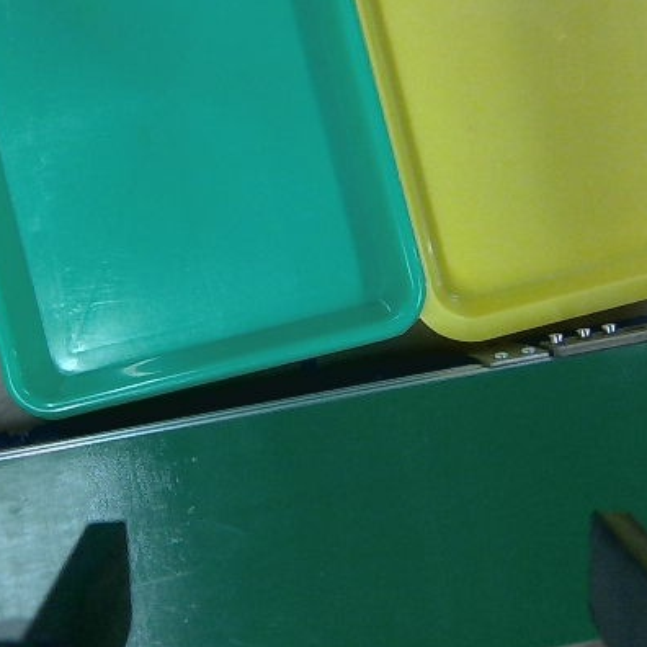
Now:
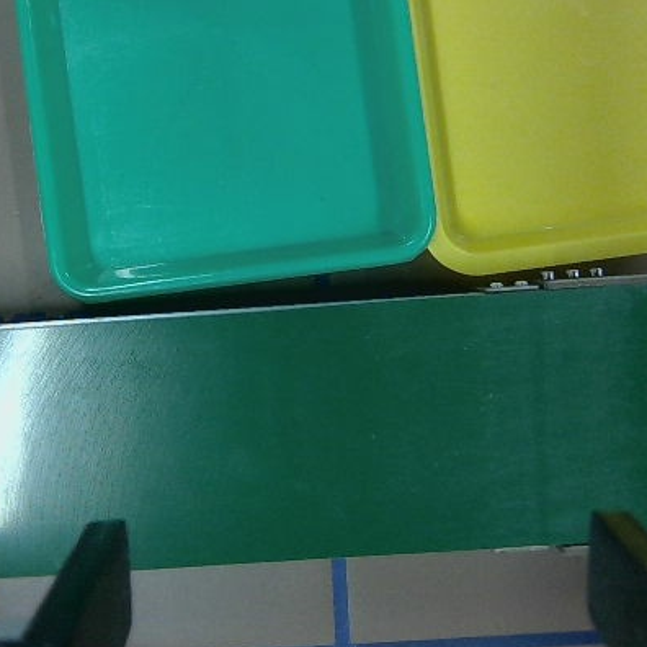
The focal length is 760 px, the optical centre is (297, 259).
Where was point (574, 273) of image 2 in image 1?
[585, 333]
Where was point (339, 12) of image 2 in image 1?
[293, 66]
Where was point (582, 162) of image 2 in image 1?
[577, 200]
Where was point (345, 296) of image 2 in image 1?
[336, 376]
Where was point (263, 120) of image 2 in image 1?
[224, 193]
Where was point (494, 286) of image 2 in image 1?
[499, 358]
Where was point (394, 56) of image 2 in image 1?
[359, 110]
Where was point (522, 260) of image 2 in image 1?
[524, 319]
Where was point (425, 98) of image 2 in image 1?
[398, 152]
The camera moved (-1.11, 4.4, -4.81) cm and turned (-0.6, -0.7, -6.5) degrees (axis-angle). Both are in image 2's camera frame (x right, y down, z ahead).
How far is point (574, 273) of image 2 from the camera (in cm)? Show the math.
Match in image 1: (585, 333)
Lens distortion: small
Corrected for the turn = (585, 333) rotated by (0.6, 0.7, 6.5) degrees = (585, 358)
Shift in y = 358 - 273 = 85 px
Pixels from centre = 358 - 259 = 99 px
Depth = (focal length × move down - pixels from centre × move ahead) / shift = (760 × 4.4 - 99 × (-4.81)) / 85 = (3344 - (-476.19)) / 85 = 3820.19 / 85 = 44.9 cm
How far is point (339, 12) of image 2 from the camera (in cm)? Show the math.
Match in image 1: (293, 66)
Lens distortion: small
Corrected for the turn = (293, 66) rotated by (0.6, 0.7, 6.5) degrees = (325, 59)
Shift in y = 59 - 12 = 47 px
Pixels from centre = 59 - 259 = -200 px
Depth = (focal length × move down - pixels from centre × move ahead) / shift = (760 × 4.4 - (-200) × (-4.81)) / 47 = (3344 - 962) / 47 = 2382 / 47 = 50.7 cm
